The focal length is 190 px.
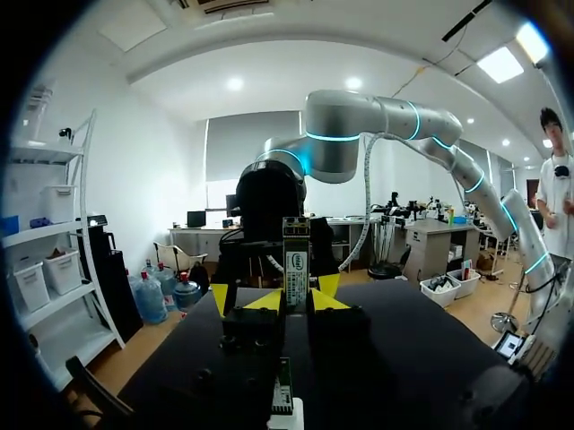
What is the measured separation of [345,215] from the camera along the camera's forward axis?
9.401ft

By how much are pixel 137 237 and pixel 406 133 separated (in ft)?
8.159

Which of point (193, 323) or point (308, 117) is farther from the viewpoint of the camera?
point (193, 323)

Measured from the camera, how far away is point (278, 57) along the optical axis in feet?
4.614

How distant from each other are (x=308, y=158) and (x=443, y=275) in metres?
2.092

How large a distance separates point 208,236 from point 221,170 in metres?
1.148

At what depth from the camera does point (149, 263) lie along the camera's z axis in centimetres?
157.9

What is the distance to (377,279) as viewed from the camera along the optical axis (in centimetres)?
145.4

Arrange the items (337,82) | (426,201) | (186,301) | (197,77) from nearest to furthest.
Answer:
(186,301), (197,77), (337,82), (426,201)

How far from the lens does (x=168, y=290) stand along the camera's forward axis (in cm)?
143.8

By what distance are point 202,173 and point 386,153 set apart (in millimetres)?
3099

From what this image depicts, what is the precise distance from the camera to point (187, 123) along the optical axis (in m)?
2.592

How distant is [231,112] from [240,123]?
0.832ft

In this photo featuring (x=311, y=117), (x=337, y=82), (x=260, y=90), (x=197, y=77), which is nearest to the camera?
(x=311, y=117)

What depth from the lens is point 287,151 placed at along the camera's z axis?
331mm

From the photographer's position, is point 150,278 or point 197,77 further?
point 197,77

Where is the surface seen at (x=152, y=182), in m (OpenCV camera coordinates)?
(-1.877, -0.481, 1.904)

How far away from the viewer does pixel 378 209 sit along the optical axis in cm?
225.0

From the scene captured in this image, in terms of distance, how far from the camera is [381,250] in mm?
2331

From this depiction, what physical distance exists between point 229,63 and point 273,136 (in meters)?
1.502

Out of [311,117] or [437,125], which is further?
[437,125]

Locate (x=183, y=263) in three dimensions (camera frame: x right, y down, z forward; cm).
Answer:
(-119.5, 47.5, 171.1)

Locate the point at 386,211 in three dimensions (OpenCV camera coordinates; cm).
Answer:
(105.4, -8.5, 203.4)
